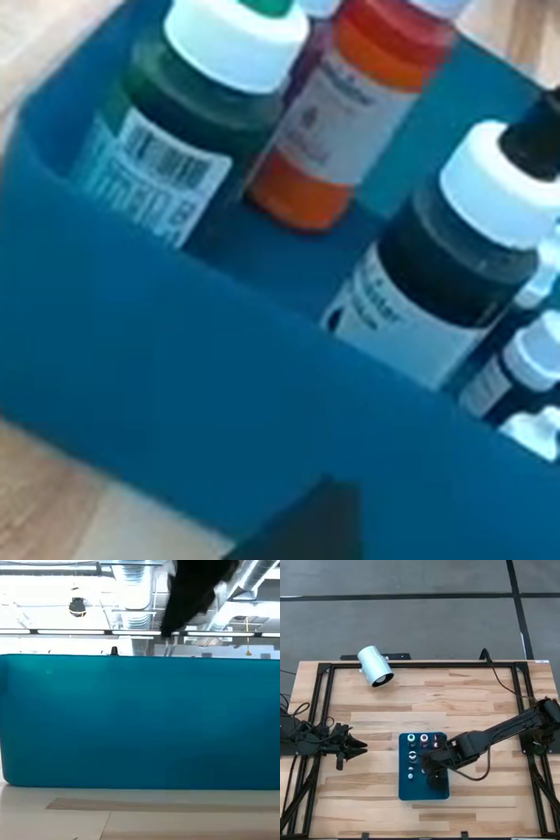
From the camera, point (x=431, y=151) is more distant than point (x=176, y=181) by 14.3 centimeters.
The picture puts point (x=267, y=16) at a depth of 25.5 centimeters.
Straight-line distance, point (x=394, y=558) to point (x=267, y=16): 12.0 centimeters.
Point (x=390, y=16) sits 34.7 centimeters from the camera.
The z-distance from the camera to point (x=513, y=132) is 26.1 centimeters.
